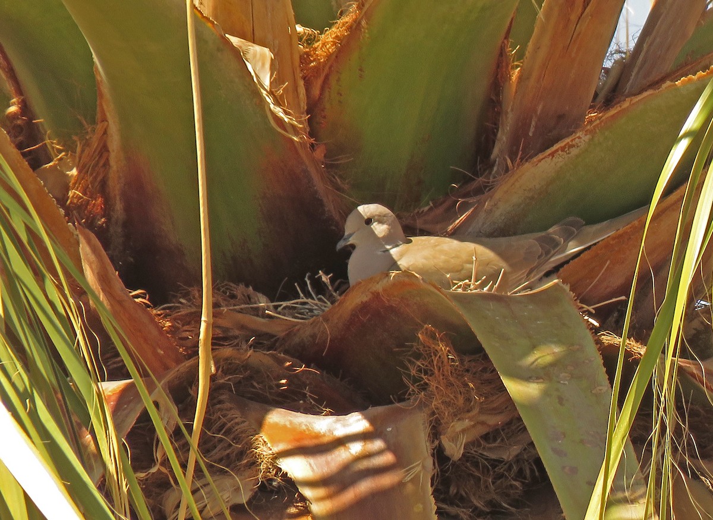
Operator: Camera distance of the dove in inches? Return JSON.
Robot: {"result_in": 47.0}
